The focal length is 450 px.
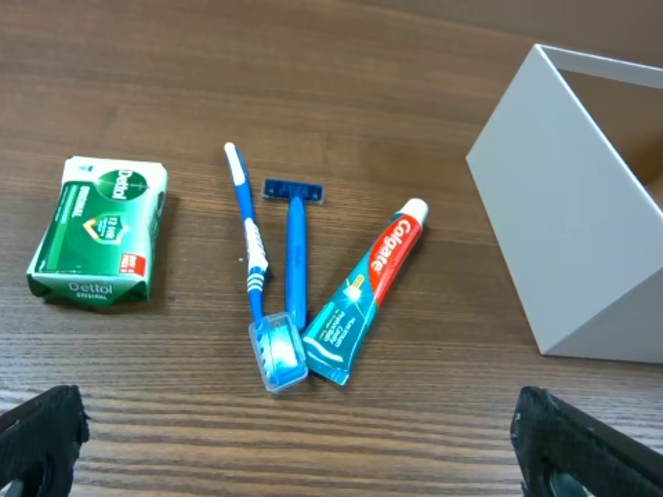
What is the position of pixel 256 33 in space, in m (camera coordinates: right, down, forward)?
(-0.076, -0.215, 0.444)

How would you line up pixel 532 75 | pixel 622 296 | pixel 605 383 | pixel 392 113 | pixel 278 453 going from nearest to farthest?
pixel 278 453
pixel 622 296
pixel 605 383
pixel 532 75
pixel 392 113

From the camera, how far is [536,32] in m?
0.61

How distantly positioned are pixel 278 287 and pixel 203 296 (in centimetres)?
4.3

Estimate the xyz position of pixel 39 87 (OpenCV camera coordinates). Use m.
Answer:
(-0.219, -0.121, 0.320)

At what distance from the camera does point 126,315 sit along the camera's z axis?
0.23 meters

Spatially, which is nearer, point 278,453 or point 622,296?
point 278,453

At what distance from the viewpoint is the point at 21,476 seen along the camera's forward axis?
0.243 ft

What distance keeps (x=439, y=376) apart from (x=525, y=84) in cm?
20.4

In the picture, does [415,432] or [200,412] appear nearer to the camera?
[200,412]

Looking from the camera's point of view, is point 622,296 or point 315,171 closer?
point 622,296

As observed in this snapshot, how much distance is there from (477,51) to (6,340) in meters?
0.54

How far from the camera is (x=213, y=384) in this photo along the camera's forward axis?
21.5cm

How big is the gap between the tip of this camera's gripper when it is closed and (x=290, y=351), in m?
0.13

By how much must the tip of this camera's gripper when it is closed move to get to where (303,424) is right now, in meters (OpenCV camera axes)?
(-0.007, 0.051, 0.120)

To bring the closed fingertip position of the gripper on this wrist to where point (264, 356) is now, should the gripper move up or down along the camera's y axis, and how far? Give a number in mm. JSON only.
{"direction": "down", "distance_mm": 20}

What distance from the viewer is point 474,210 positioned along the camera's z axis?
348 mm

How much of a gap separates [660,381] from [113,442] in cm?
31.1

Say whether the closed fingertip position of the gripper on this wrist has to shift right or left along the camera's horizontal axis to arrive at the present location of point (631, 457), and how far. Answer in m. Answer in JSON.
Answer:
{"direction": "right", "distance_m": 0.050}

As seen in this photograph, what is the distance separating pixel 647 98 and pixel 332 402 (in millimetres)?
314

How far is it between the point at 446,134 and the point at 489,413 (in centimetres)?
25.1

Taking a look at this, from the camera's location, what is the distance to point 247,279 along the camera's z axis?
0.25 meters

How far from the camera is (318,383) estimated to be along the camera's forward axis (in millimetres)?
229

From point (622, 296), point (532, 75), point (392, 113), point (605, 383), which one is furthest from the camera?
point (392, 113)

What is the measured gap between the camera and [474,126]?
426 mm

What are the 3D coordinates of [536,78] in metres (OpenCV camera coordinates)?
(0.133, -0.111, 0.301)

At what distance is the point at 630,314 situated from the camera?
0.24 metres
